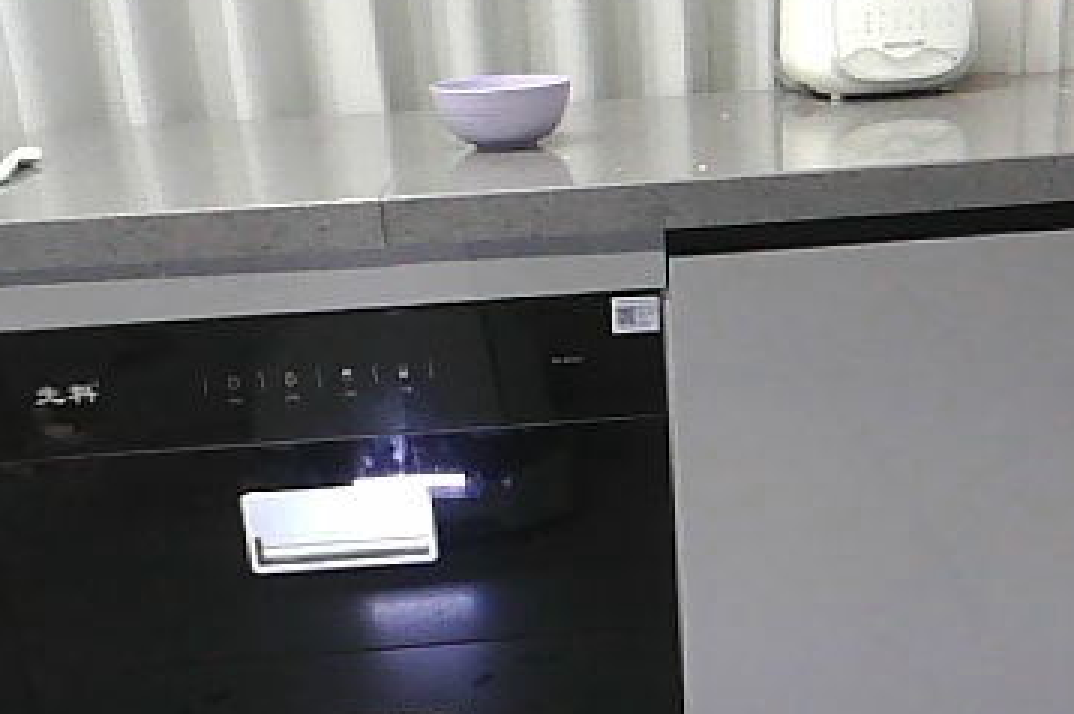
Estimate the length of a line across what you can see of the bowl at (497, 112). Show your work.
Real span ≈ 11.3 cm
Edges: (439, 112), (562, 112)
Span in pixels = 562 - 439 = 123 px
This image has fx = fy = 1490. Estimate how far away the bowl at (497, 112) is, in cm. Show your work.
Distance = focal length * real span / span in pixels = 1490 * 11.3 / 123 = 136.9 cm
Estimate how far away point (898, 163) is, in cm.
121.4
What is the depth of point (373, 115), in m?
1.71
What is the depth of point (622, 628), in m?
1.37
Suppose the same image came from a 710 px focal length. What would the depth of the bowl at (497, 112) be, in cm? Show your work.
Distance = focal length * real span / span in pixels = 710 * 11.3 / 123 = 65.2 cm
